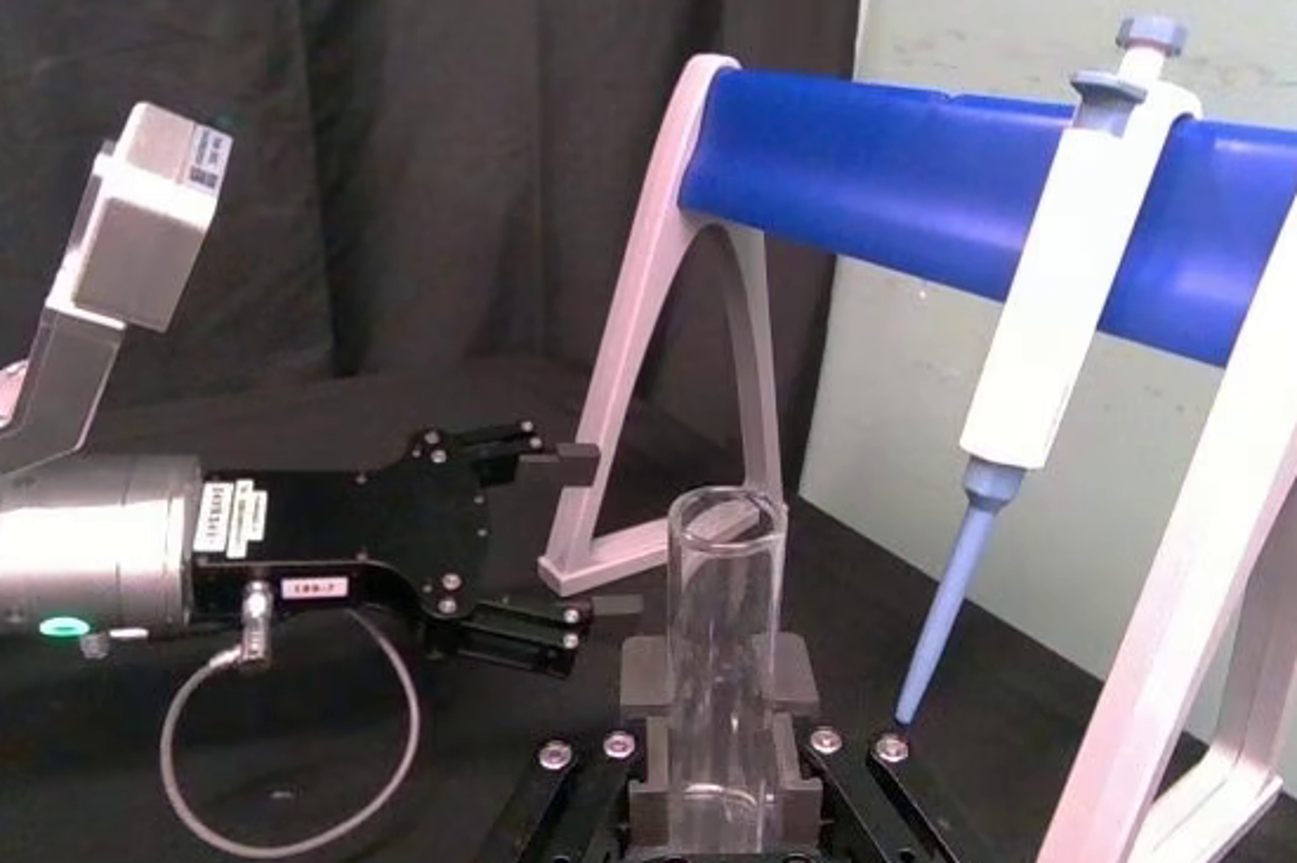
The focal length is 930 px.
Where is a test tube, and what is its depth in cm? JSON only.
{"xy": [725, 529], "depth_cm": 14.0}
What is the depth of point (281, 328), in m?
0.71
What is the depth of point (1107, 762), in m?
0.28
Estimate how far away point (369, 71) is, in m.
0.69
